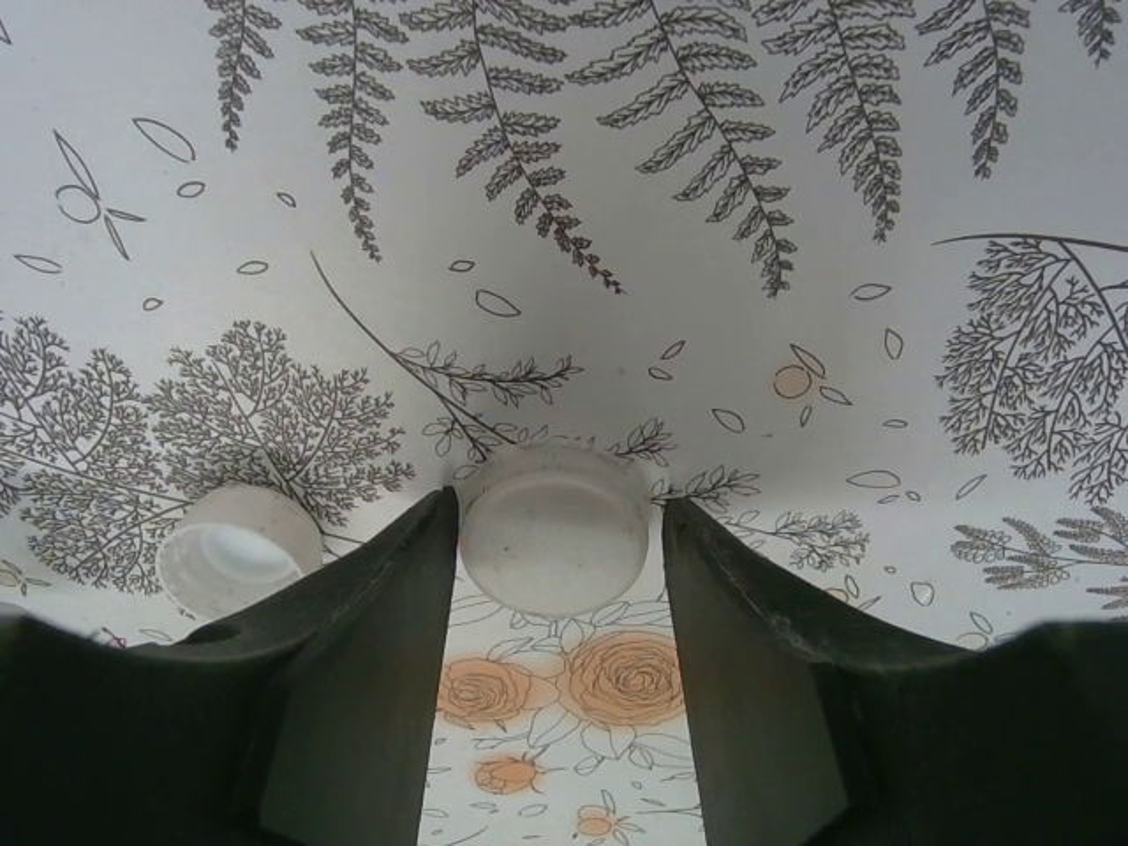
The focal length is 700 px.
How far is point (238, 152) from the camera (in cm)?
11.3
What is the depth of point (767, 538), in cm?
15.5
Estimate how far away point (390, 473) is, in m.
0.146
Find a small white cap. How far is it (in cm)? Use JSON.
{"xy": [244, 541], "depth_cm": 14.9}
